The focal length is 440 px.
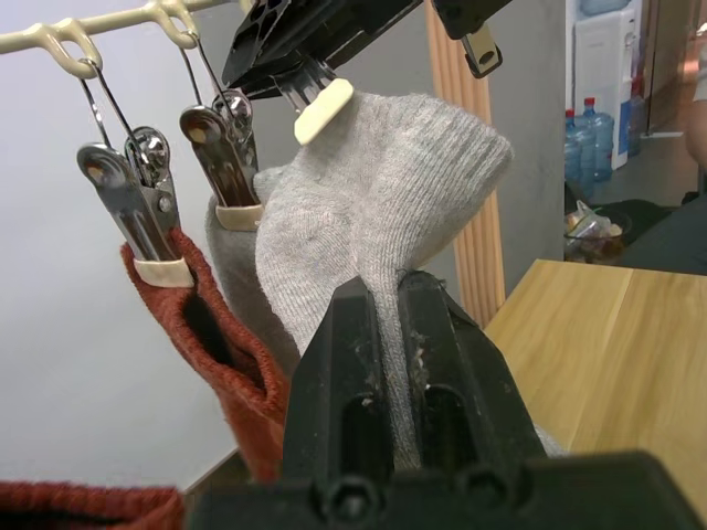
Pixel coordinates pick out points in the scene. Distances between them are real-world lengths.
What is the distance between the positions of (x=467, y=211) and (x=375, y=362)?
0.05 meters

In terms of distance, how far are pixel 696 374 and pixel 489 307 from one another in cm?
18.0

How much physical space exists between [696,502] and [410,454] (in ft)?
0.85

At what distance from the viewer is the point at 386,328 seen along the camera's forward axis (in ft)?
0.29

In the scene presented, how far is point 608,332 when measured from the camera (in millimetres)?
366

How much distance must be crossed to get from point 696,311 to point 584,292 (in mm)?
89

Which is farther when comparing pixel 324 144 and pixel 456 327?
pixel 324 144

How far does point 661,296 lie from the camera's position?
0.40 meters

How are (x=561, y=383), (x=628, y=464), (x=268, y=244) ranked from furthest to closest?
(x=561, y=383) → (x=268, y=244) → (x=628, y=464)

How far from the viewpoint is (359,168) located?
121mm

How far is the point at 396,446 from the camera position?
0.08 metres

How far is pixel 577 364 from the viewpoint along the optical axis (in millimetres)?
340

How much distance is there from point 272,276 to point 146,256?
7.2 centimetres

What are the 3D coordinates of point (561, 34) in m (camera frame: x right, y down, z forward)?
(0.400, -0.434, 0.819)

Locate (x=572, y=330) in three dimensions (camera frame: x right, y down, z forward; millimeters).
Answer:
(194, 60, 379)

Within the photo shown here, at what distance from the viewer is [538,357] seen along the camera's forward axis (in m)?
0.36

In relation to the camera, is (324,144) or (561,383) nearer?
(324,144)

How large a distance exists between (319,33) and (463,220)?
0.287ft

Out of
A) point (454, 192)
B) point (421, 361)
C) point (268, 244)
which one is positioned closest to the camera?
point (421, 361)

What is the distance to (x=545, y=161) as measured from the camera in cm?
90.0

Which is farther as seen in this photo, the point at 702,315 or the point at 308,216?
the point at 702,315

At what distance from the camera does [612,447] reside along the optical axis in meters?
0.27

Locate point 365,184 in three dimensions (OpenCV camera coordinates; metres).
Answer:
(0.003, -0.021, 0.117)
